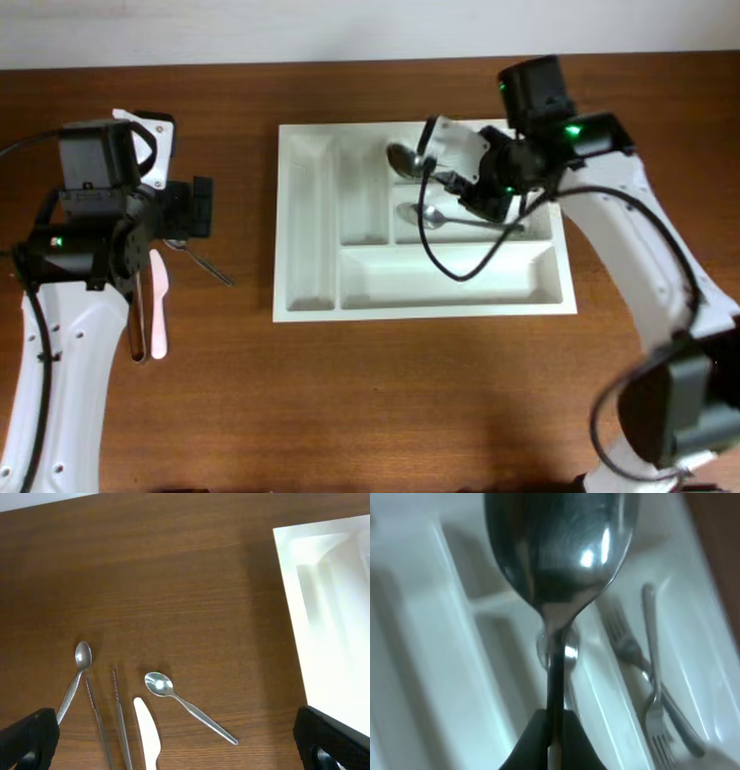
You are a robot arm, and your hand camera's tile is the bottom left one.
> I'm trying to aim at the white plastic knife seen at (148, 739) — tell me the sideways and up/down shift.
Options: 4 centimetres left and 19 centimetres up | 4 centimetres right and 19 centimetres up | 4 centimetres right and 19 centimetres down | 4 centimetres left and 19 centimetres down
4 centimetres left and 19 centimetres down
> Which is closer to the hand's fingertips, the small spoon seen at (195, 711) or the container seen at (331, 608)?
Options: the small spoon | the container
the small spoon
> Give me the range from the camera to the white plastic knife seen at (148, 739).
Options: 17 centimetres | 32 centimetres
32 centimetres
